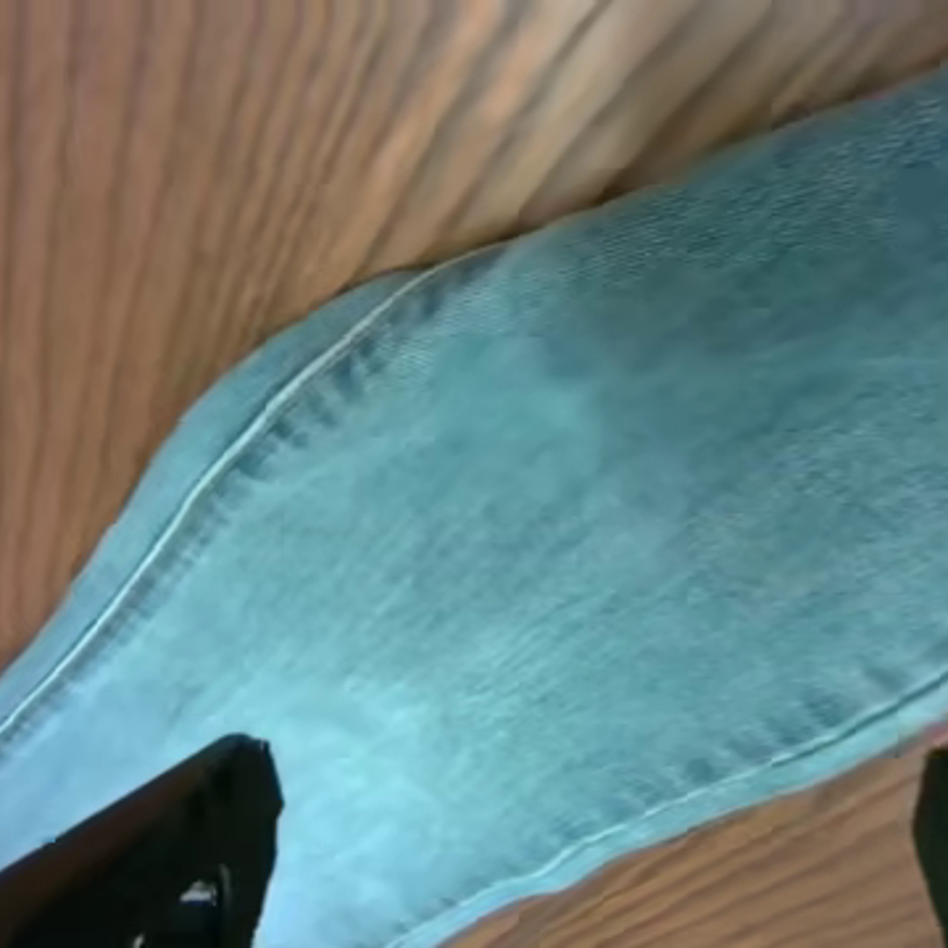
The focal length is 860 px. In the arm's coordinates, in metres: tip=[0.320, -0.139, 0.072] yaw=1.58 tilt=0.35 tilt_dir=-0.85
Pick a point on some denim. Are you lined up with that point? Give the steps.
Denim: pixel (762, 448)
Spot straight below the gripper: (714, 405)
Error right in the image ~ 0.009 m
Error up in the image ~ -0.008 m
Image right, in the arm's axes = (cos(yaw), sin(yaw)) = (cos(1.58), sin(1.58)) = (-0.009, 1.000)
Image up, in the arm's axes = (-sin(yaw), cos(yaw)) = (-1.000, -0.009)
Move = error right * image right + error up * image up = 0.009 * (-0.009, 1.000) + (-0.008) * (-1.000, -0.009) = (0.008, 0.009) m
Target = tip + move = (0.320, -0.139) + (0.008, 0.009) = (0.328, -0.130) m
Distance to move = sqrt(0.008**2 + 0.009**2) = 0.012 m
Lined up (within 0.02 m)? 0.012 < 0.02, so yes
